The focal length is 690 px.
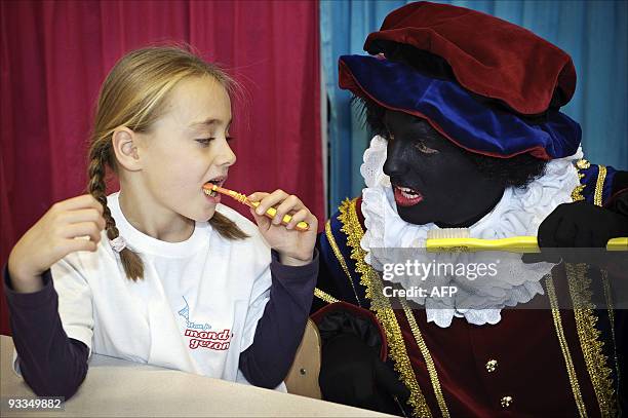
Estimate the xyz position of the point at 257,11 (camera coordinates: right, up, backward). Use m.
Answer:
(-0.17, 0.59, -2.07)

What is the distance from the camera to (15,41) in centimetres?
242

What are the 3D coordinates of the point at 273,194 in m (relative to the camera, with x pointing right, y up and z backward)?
(-0.07, 0.02, -1.19)

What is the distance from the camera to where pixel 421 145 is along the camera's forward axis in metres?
1.24

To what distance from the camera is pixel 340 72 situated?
4.36 feet

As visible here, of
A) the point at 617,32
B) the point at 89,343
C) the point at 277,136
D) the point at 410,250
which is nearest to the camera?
the point at 89,343

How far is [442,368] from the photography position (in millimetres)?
1321

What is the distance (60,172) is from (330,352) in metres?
1.51

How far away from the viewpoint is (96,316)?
3.88ft

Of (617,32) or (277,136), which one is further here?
(277,136)

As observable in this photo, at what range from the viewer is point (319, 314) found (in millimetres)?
1335

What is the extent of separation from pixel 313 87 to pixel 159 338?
1.08 meters

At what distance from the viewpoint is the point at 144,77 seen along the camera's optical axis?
1228 mm

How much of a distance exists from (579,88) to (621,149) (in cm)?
19

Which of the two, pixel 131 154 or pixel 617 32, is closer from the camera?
pixel 131 154

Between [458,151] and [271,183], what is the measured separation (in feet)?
3.23

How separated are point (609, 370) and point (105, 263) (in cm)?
92

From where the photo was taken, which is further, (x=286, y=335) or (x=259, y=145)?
(x=259, y=145)

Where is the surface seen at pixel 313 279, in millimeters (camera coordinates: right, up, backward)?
(-1, -130, -1272)

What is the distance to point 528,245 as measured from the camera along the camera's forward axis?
42.2 inches

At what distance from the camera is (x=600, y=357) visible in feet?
4.10

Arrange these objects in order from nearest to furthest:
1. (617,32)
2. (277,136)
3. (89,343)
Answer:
(89,343), (617,32), (277,136)

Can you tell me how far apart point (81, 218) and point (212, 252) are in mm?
400
